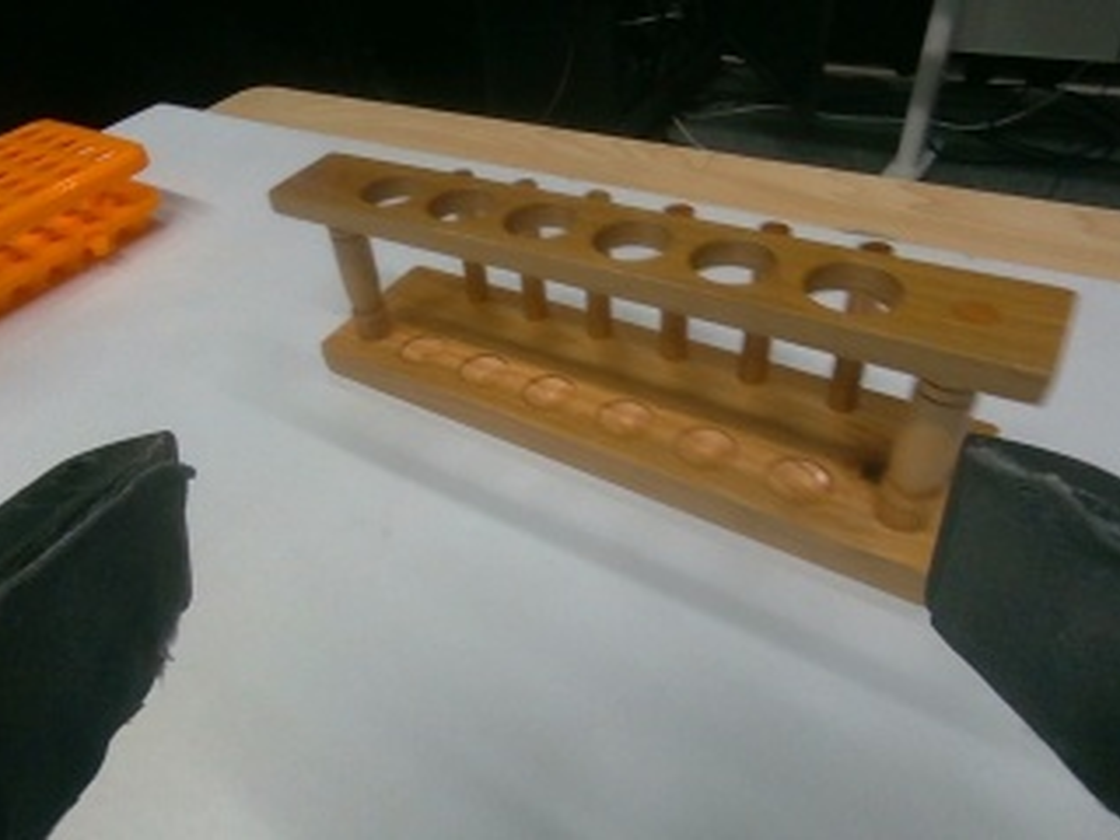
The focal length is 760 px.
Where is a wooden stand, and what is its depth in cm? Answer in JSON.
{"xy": [806, 460], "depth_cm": 23.9}
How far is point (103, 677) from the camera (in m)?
0.072
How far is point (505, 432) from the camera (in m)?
0.281
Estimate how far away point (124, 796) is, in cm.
20.6
